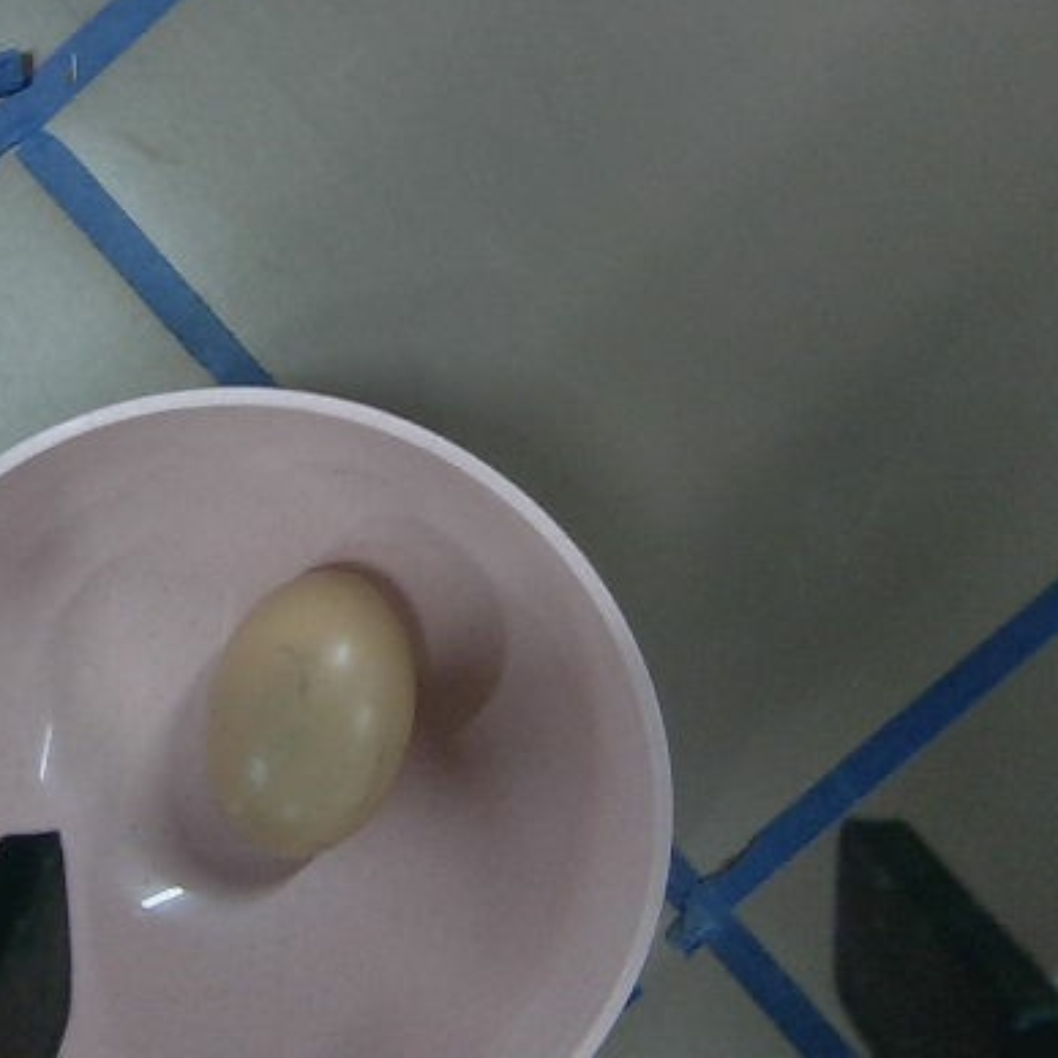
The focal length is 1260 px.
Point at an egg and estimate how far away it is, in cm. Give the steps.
Pixel: (317, 669)
Edges: (312, 573), (312, 854)
Size in the image = 854 - 573 = 281 px
Actual size ≈ 5.4 cm
Depth = focal length · actual size / size in the image = 1260 · 5.4 / 281 = 24.2 cm
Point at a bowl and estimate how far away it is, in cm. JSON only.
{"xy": [20, 663], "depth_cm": 26.7}
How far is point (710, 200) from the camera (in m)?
0.28
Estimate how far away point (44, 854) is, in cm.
13.8
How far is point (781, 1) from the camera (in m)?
0.28
